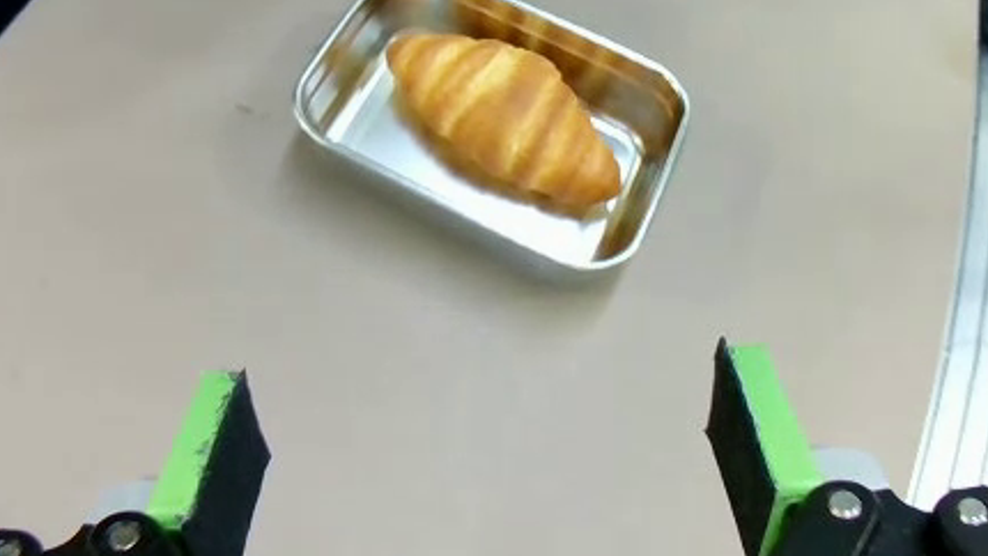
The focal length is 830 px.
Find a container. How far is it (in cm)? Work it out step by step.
Pixel: (637, 104)
Endpoints: (331, 34), (658, 197)
Size in the image = √((658 - 331)² + (197 - 34)²) = 365 px
True size ≈ 19.9 cm
Depth = focal length · true size / size in the image = 830 · 19.9 / 365 = 45.3 cm
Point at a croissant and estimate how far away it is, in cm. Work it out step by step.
Pixel: (495, 104)
Endpoints: (388, 63), (617, 164)
Size in the image = √((617 - 388)² + (164 - 63)²) = 250 px
True size ≈ 14.0 cm
Depth = focal length · true size / size in the image = 830 · 14.0 / 250 = 46.5 cm
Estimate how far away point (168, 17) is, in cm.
48.4
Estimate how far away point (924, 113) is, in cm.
53.2
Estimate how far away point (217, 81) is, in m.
0.467
